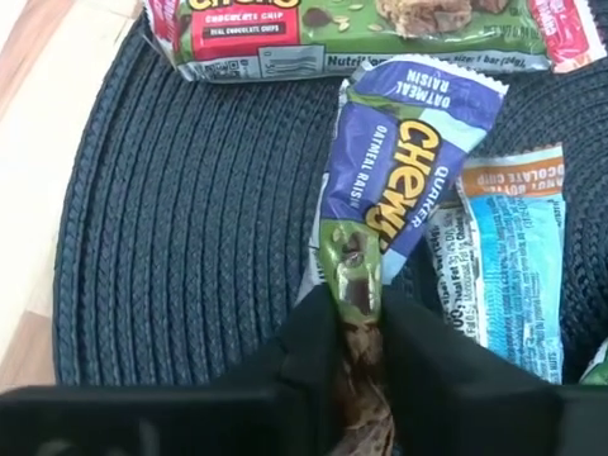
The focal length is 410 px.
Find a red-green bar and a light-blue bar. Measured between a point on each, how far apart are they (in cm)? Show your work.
Red-green bar: at (362, 25), depth: about 11.5 cm
Light-blue bar: at (514, 253), depth: about 10.2 cm
Difference in the image plane: about 7.3 cm
Depth difference = 11.5 - 10.2 = 1.3 cm
Straight-line distance = sqrt(difference in the image plane^2 + depth difference^2) = sqrt(7.3^2 + 1.3^2) = 7.4 cm
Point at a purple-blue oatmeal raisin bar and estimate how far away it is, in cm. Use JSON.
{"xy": [407, 146], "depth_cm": 9.9}
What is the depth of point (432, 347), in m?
0.07
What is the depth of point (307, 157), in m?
0.12
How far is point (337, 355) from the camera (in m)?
0.09
